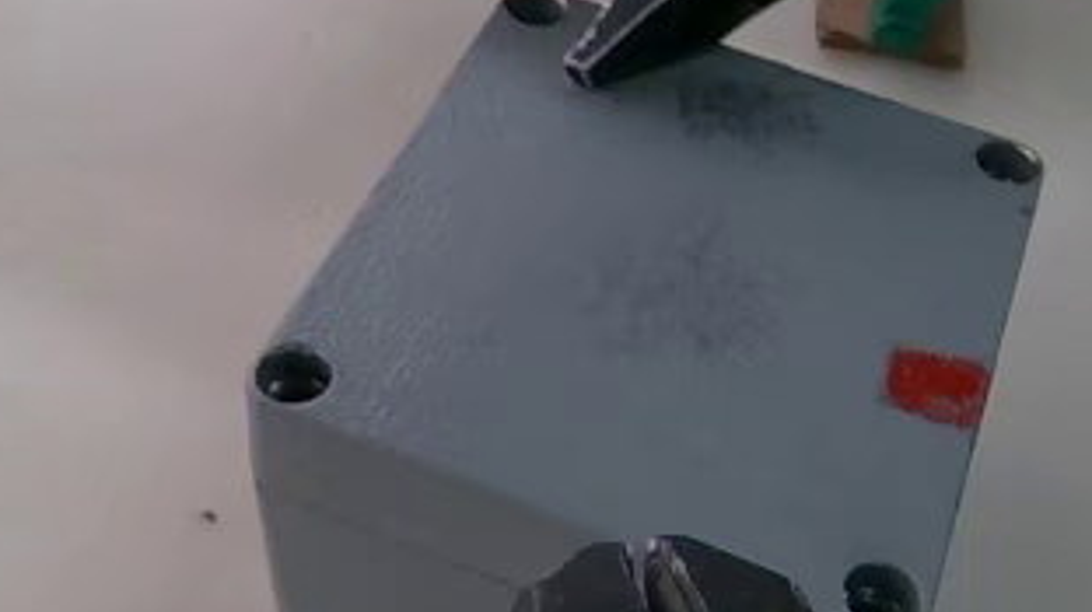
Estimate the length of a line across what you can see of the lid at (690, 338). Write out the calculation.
True span ≈ 6.8 cm
Endpoints: (351, 230), (975, 429)
Apparent span = √((975 − 351)² + (429 − 230)²) = 655 px
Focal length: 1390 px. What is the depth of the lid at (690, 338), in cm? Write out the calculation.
Distance from the camera = focal length × true span ÷ apparent span = 1390 × 6.8 ÷ 655 = 14.4 cm
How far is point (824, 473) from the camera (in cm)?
13.5
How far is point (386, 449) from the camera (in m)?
0.13
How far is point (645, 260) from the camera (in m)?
0.15
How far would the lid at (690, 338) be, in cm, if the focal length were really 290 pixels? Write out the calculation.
Distance from the camera = focal length × true span ÷ apparent span = 290 × 6.8 ÷ 655 = 3.0 cm
